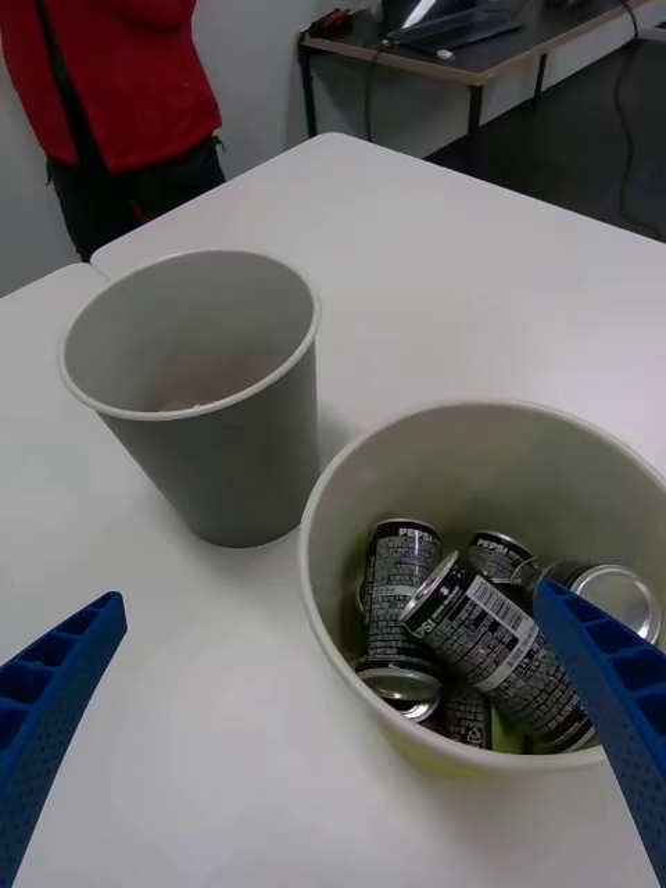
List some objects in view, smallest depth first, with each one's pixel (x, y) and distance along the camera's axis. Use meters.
1. light green bucket: [554, 482], 0.361 m
2. gray bucket: [201, 365], 0.568 m

